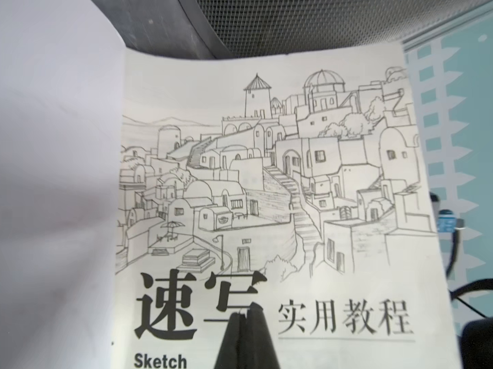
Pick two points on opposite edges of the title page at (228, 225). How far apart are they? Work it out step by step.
Actual span ≈ 19.0 cm
Edge pixels: (116, 225), (436, 225)
Span in pixels = 436 - 116 = 320 px
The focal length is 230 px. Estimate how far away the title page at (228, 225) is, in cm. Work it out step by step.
Distance = focal length * actual span / span in pixels = 230 * 19.0 / 320 = 13.7 cm
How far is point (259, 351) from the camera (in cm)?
7.2
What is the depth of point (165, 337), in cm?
14.6
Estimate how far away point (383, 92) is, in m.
0.152
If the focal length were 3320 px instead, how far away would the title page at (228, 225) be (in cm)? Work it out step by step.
Distance = focal length * actual span / span in pixels = 3320 * 19.0 / 320 = 197.1 cm
